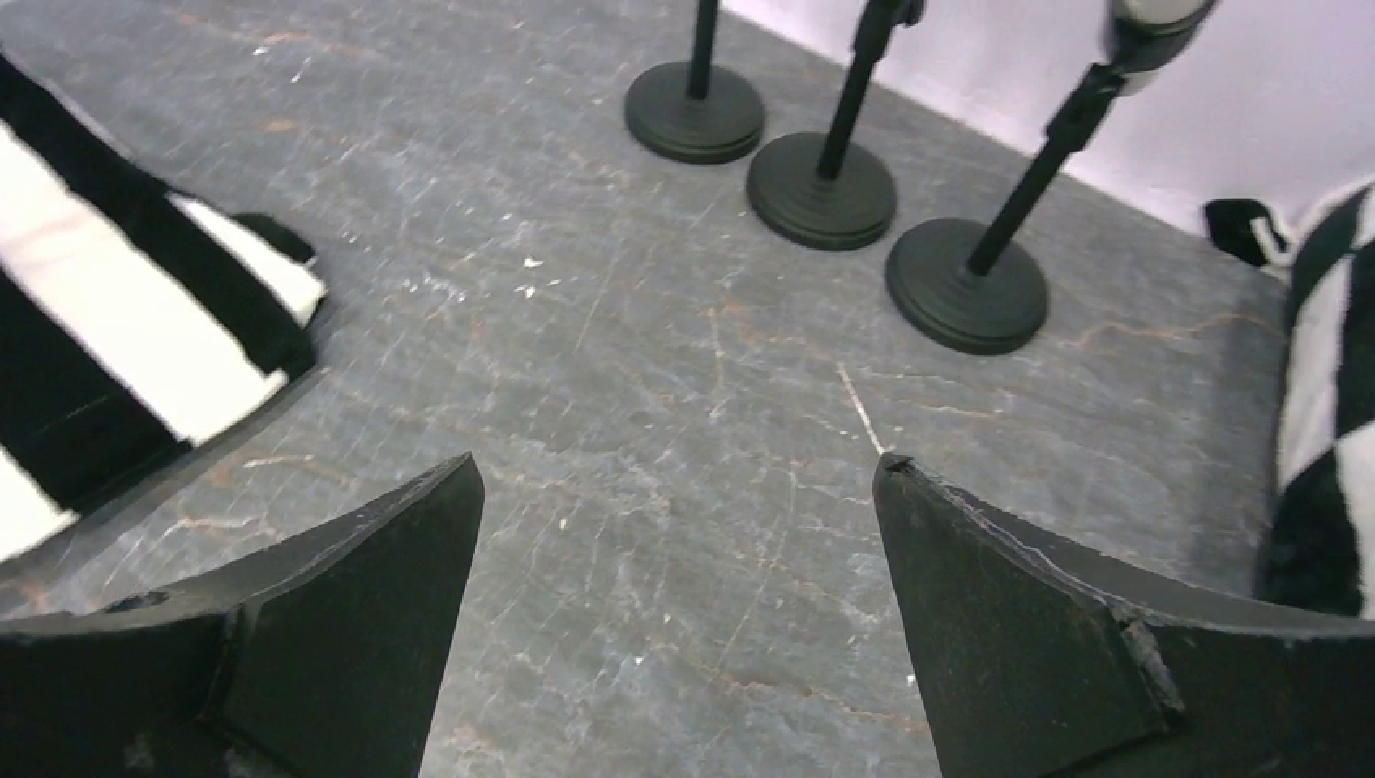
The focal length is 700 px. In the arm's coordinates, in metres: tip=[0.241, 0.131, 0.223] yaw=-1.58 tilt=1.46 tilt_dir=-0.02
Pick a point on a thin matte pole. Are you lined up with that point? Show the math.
Thin matte pole: pixel (699, 72)
Spot straight below the gripper: (636, 675)
Error right in the image ≈ 0.029 m
Error up in the image ≈ 0.414 m
Image right, in the arm's axes = (cos(yaw), sin(yaw)) = (cos(-1.58), sin(-1.58)) = (-0.009, -1.000)
Image up, in the arm's axes = (-sin(yaw), cos(yaw)) = (1.000, -0.009)
Move = error right × image right + error up × image up = 0.029 × (-0.009, -1.000) + 0.414 × (1.000, -0.009) = (0.414, -0.033) m
Target = tip + move = (0.241, 0.131) + (0.414, -0.033) = (0.655, 0.098) m
Length of the move = √(0.414² + (-0.033)²) = 0.415 m
Lined up (within 0.02 m)? 0.415 ≥ 0.02, so no
